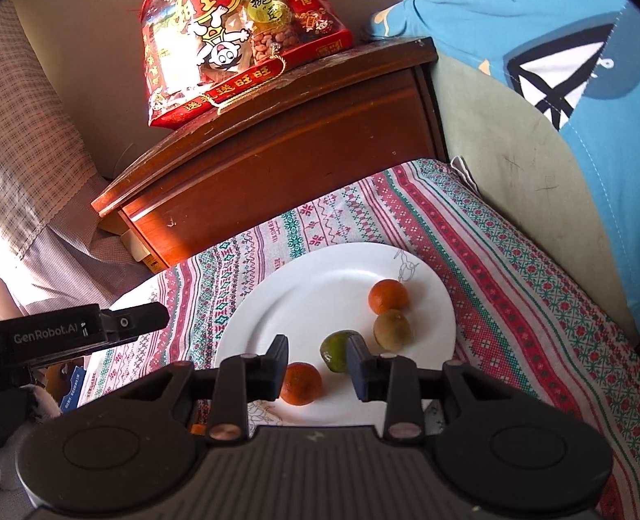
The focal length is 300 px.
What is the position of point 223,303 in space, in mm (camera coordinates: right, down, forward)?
(-104, 46, 314)

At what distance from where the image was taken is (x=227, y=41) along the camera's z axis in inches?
15.26

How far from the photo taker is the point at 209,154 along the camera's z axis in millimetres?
333

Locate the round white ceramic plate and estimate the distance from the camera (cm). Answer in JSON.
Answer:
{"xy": [278, 298], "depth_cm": 28.8}

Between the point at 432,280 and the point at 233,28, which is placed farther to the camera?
the point at 233,28

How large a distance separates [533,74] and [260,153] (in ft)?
0.964

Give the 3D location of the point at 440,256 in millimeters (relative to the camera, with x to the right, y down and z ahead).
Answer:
(105, -4, 252)

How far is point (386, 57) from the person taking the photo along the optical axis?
268 mm

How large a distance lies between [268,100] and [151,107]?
331 mm

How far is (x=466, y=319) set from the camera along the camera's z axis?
19.8 centimetres

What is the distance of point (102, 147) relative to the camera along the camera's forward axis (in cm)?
64.4

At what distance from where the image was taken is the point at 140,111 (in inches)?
24.55

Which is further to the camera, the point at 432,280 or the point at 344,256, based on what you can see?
the point at 344,256

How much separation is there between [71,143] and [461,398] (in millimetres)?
804

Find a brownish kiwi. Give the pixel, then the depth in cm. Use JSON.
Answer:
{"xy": [393, 329], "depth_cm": 19.5}

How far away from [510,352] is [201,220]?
0.382 meters

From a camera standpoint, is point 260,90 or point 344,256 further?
point 260,90

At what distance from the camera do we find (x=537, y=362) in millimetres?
152

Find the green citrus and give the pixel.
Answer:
[338,351]

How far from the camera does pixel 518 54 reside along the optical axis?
13.6 centimetres
